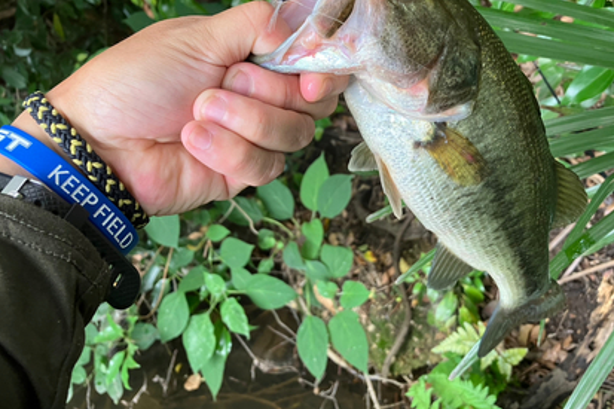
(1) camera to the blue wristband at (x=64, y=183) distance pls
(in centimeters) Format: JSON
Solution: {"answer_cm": 22.0}
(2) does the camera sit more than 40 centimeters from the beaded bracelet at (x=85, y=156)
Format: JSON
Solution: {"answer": false}
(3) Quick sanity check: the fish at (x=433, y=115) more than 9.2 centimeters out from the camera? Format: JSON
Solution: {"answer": true}
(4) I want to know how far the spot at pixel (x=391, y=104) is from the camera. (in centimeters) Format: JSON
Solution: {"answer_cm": 20.3}
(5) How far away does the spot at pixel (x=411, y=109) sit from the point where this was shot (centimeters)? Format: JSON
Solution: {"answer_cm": 20.3}
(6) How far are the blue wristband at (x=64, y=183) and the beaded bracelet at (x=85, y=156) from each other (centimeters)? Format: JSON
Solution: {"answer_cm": 1.2}
